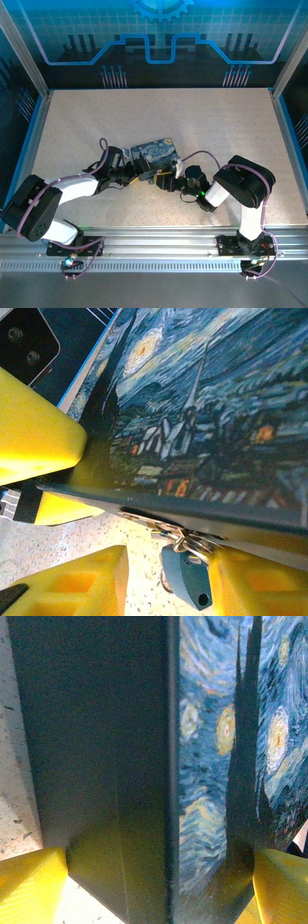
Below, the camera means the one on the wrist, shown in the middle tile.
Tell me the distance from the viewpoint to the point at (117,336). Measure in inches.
About 5.5 in
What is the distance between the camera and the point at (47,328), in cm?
About 16.1 cm
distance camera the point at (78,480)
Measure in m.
About 0.085 m
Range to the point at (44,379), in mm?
About 612 mm
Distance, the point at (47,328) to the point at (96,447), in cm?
About 11.8 cm
